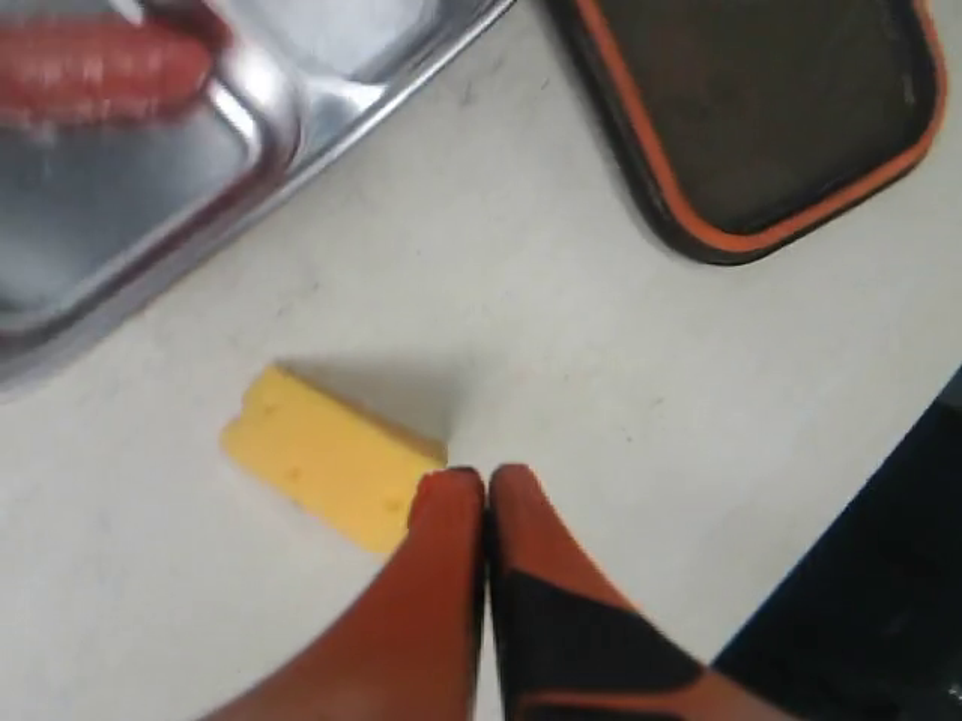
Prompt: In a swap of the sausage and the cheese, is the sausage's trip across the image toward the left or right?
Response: Right

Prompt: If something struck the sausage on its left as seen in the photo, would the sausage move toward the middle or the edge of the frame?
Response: The middle

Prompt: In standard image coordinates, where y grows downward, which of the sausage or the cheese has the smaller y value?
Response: The sausage

